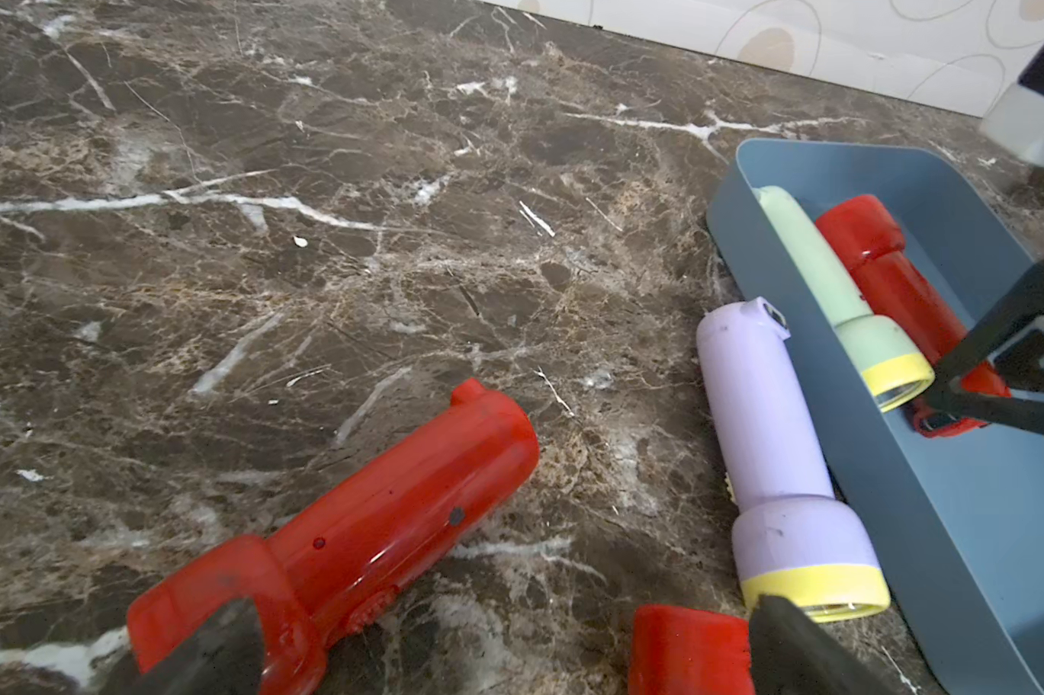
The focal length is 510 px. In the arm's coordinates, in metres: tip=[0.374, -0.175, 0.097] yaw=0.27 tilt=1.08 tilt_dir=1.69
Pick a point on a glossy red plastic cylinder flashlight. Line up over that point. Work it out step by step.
Glossy red plastic cylinder flashlight: at (325, 574)
Going straight down, the gripper lands at: (433, 658)
Error right in the picture ≈ -0.036 m
Error up in the picture ≈ 0.016 m
Picture right, in the arm's axes = (cos(yaw), sin(yaw)) = (cos(0.27), sin(0.27)) = (0.964, 0.267)
Picture up, in the arm's axes = (-sin(yaw), cos(yaw)) = (-0.267, 0.964)
Move = error right × picture right + error up × picture up = -0.036 × (0.964, 0.267) + 0.016 × (-0.267, 0.964) = (-0.039, 0.006) m
Goal = tip + move = (0.374, -0.175) + (-0.039, 0.006) = (0.335, -0.169) m
Distance to move = √((-0.039)² + 0.006²) = 0.039 m
Lined up already (within 0.02 m)? 0.039 ≥ 0.02, so no
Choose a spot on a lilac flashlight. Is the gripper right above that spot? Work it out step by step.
Lilac flashlight: at (803, 545)
Going straight down, the gripper lands at: (433, 658)
Error right in the picture ≈ 0.124 m
Error up in the picture ≈ 0.033 m
Picture right, in the arm's axes = (cos(yaw), sin(yaw)) = (cos(0.27), sin(0.27)) = (0.964, 0.267)
Picture up, in the arm's axes = (-sin(yaw), cos(yaw)) = (-0.267, 0.964)
Move = error right × picture right + error up × picture up = 0.124 × (0.964, 0.267) + 0.033 × (-0.267, 0.964) = (0.111, 0.065) m
Goal = tip + move = (0.374, -0.175) + (0.111, 0.065) = (0.485, -0.110) m
Distance to move = √(0.111² + 0.065²) = 0.129 m
Lined up (within 0.02 m)? 0.129 ≥ 0.02, so no
